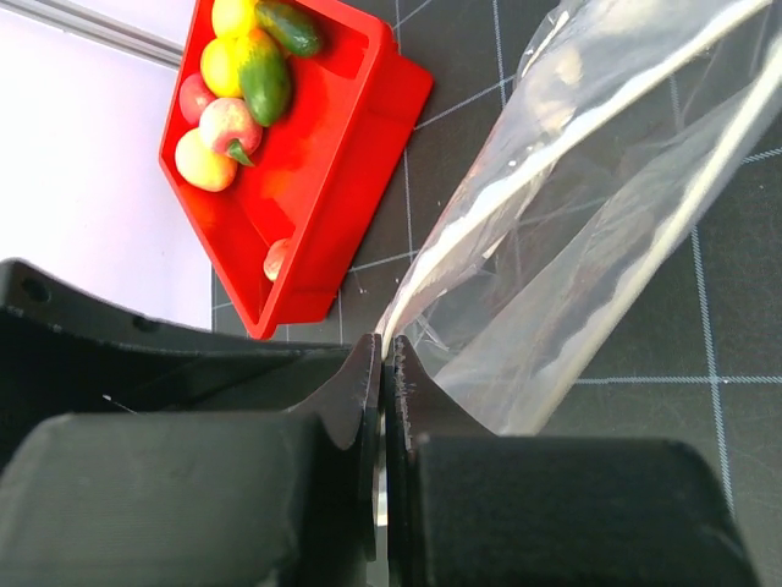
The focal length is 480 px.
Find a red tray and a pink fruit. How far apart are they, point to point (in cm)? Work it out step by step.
Red tray: at (330, 198), depth ≈ 39.7 cm
Pink fruit: at (229, 131), depth ≈ 56.9 cm
Difference across the image ≈ 18.4 cm
Depth difference = 56.9 − 39.7 = 17.2 cm
Total distance = √(difference across the image² + depth difference²) = √(18.4² + 17.2²) = 25.2 cm
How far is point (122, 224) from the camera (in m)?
0.70
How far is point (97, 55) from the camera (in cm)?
70.3
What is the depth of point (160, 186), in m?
0.74
